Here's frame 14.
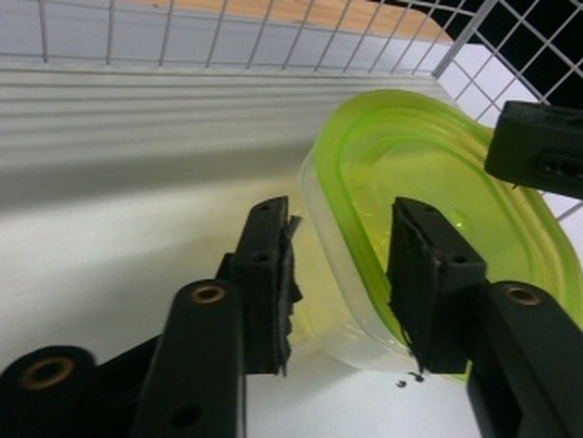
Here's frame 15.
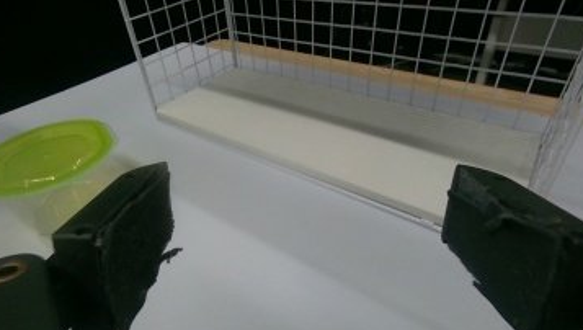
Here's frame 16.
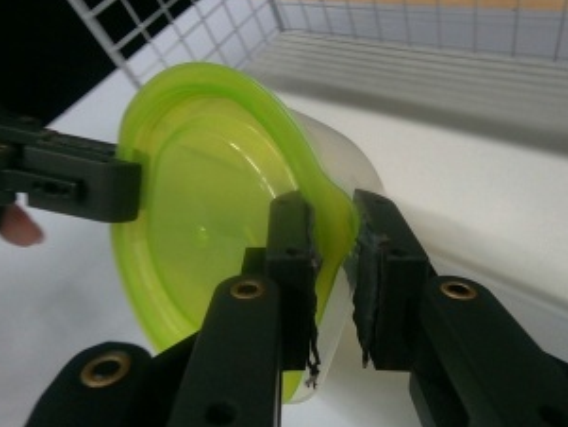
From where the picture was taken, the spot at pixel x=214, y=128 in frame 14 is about 19.4 centimeters away.
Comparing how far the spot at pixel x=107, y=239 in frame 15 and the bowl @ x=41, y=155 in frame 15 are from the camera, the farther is the bowl @ x=41, y=155 in frame 15.
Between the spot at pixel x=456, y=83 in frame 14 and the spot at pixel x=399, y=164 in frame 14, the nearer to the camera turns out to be the spot at pixel x=399, y=164 in frame 14.
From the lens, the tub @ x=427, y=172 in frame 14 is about 15.1 centimeters away.
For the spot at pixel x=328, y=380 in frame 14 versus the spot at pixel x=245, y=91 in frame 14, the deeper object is the spot at pixel x=245, y=91 in frame 14.
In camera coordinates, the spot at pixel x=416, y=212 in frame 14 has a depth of 9.0 centimeters.
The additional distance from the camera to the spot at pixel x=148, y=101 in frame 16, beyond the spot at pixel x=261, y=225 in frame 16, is 2.2 centimeters.
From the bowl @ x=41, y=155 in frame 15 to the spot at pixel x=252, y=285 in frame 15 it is 19.9 centimeters.
